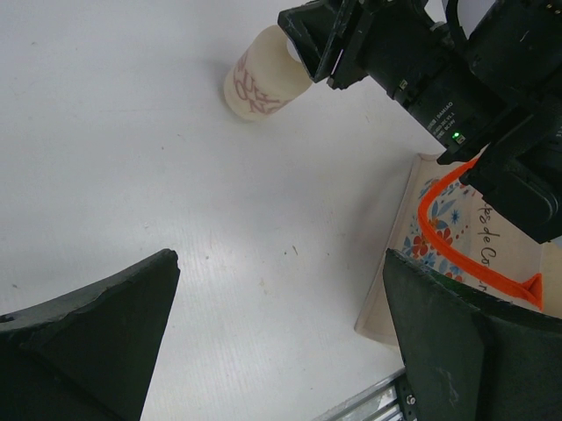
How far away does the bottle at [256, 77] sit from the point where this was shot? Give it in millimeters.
approx. 374 mm
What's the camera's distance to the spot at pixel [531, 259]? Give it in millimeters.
approx. 365 mm
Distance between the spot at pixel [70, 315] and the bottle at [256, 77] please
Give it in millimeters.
approx. 342 mm
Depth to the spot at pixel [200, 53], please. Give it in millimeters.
approx. 455 mm
